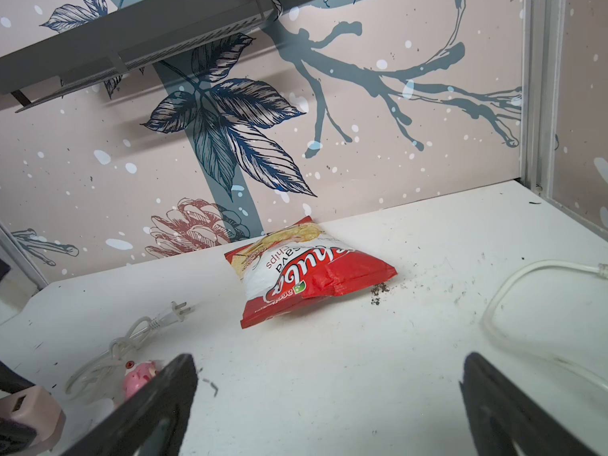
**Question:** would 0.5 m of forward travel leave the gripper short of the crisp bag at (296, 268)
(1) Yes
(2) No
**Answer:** (2)

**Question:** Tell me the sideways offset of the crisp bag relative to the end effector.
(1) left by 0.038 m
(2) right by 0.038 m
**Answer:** (1)

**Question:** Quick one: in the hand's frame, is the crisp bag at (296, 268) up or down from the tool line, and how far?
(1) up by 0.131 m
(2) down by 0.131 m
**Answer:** (2)

